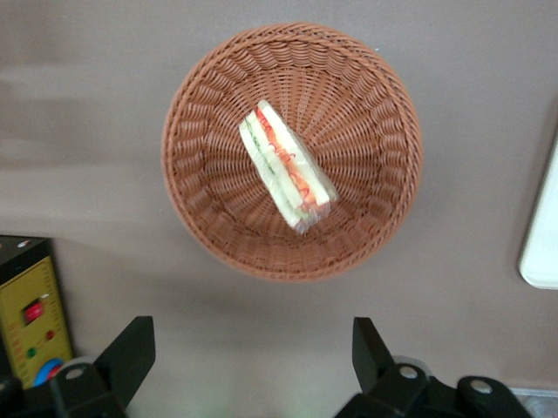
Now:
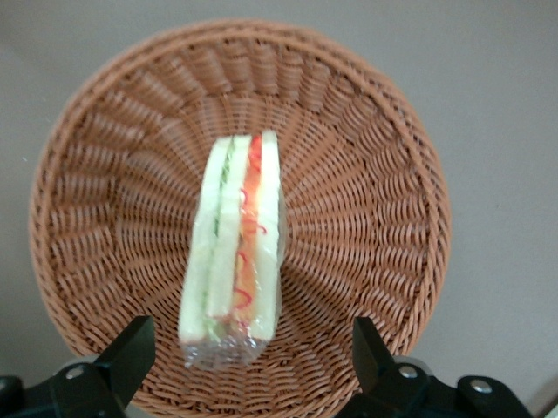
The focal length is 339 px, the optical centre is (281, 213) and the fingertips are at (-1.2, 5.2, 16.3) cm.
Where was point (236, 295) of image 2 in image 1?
[301, 192]
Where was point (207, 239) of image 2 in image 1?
[271, 179]
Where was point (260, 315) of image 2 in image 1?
[317, 192]
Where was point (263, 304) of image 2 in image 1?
[315, 187]
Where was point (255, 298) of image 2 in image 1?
[310, 187]
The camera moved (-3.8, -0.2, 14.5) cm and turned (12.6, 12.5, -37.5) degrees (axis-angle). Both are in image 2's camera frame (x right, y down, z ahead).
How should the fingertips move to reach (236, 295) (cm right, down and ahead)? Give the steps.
Same point in image 1: (301, 192)
Lens distortion: small
With the camera's turn undone = (301, 192) rotated by (-12.6, -12.5, 37.5) degrees = (216, 255)
Disparity in y = 255 - 295 = -40 px
Pixels from centre = 255 - 213 = 42 px
Depth = (focal length * move down - pixels from centre * move ahead) / disparity = (339 * (-0.2) - 42 * 14.5) / (-40) = (-67.8 - 609) / (-40) = -676.8 / (-40) = 16.9 cm
Right of the camera = (x - centre x) * depth / focal length = (236 - 281) * 16.9 / 339 = -2.2 cm
Down from the camera = (y - centre y) * depth / focal length = (295 - 213) * 16.9 / 339 = 4.1 cm
From the fingertips = (right, down, depth) - fingertips = (-2.2, 4.1, 16.9) - (-1.2, 5.2, 16.3) = (-1.0, -1.1, 0.6) cm
Between the fingers? maybe
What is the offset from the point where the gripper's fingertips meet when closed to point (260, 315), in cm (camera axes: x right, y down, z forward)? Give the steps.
Same point in image 1: (317, 192)
Lens distortion: small
With the camera's turn undone = (317, 192) rotated by (-12.6, -12.5, 37.5) degrees = (229, 265)
Disparity in y = 265 - 315 = -50 px
Pixels from centre = 265 - 213 = 52 px
Depth = (focal length * move down - pixels from centre * move ahead) / disparity = (339 * (-0.2) - 52 * 14.5) / (-50) = (-67.8 - 754) / (-50) = -821.8 / (-50) = 16.4 cm
Right of the camera = (x - centre x) * depth / focal length = (260 - 281) * 16.4 / 339 = -1.0 cm
Down from the camera = (y - centre y) * depth / focal length = (315 - 213) * 16.4 / 339 = 4.9 cm
From the fingertips = (right, down, depth) - fingertips = (-1.0, 4.9, 16.4) - (-1.2, 5.2, 16.3) = (0.2, -0.3, 0.1) cm
Between the fingers? yes
